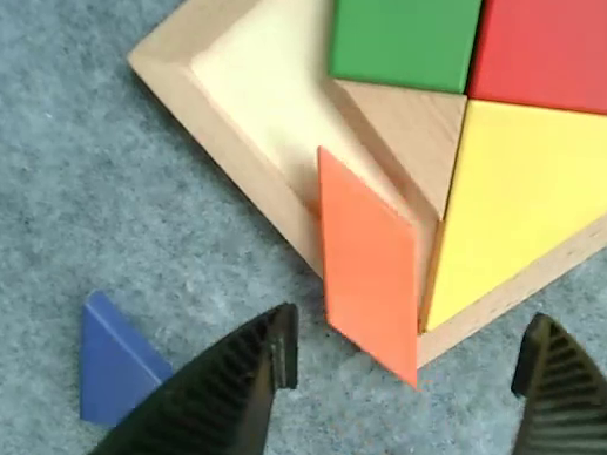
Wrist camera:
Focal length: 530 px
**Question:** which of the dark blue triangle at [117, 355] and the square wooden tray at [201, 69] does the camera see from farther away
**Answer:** The dark blue triangle.

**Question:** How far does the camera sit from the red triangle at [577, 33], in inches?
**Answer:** 5.0 in.

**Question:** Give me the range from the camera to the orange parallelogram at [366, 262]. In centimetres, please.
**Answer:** 14.7 cm.

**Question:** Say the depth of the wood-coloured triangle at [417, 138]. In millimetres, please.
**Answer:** 137 mm.

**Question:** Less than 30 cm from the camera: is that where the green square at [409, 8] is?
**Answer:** Yes.

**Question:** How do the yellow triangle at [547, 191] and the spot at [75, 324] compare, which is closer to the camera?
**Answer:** The yellow triangle at [547, 191].

